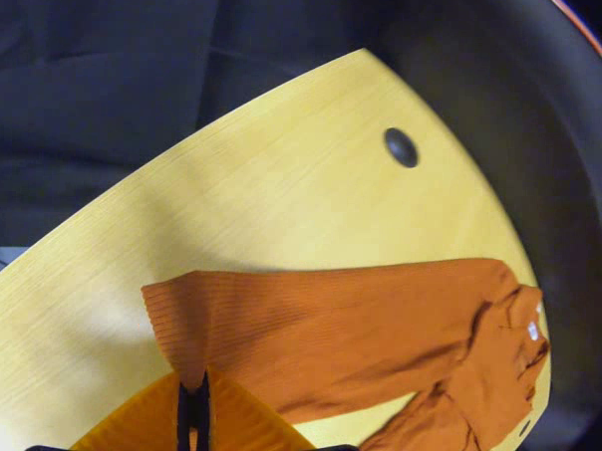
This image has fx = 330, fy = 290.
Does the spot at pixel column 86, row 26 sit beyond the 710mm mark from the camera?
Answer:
No.
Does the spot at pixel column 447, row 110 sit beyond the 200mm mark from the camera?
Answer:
Yes.
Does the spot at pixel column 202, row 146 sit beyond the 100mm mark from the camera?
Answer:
Yes.
